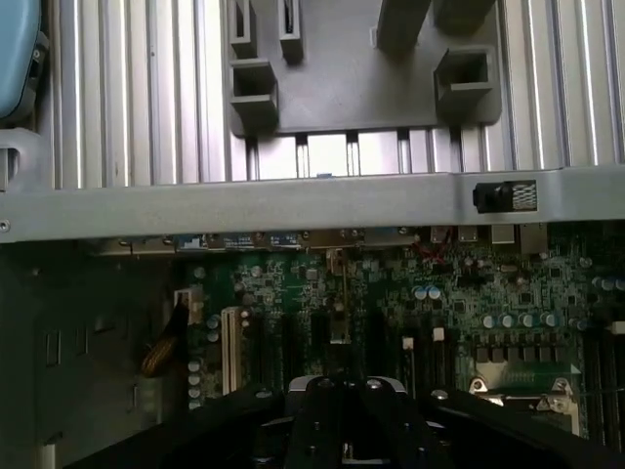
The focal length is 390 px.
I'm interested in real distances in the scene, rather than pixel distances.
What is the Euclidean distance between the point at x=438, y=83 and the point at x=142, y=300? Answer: ~25.8 centimetres
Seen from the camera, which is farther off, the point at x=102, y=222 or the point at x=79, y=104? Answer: the point at x=79, y=104
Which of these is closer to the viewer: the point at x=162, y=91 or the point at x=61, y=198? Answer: the point at x=61, y=198
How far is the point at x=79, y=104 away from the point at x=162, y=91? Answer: ~7.0 centimetres
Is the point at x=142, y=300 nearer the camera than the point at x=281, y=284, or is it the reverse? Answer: the point at x=142, y=300
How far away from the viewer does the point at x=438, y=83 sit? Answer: ~28.7 centimetres
